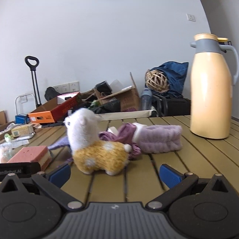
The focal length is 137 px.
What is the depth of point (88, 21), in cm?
92.2
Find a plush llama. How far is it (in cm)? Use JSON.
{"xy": [96, 149], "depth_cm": 23.6}
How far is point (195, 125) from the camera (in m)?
0.365
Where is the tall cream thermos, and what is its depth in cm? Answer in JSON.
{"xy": [210, 92], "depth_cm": 29.3}
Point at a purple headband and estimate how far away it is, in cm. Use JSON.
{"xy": [159, 139], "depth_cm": 28.6}
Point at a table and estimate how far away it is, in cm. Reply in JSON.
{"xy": [207, 162], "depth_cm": 23.5}
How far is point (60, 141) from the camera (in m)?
0.293
